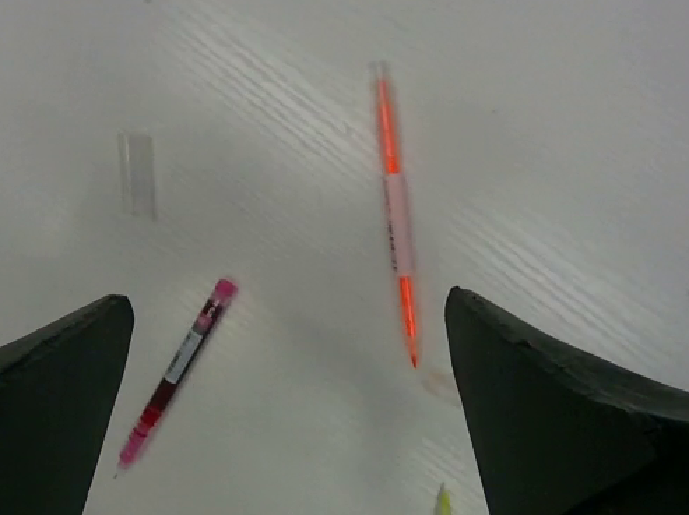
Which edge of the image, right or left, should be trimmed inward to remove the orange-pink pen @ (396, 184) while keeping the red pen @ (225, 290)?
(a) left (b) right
(b) right

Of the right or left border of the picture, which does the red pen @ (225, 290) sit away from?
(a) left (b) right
(b) right

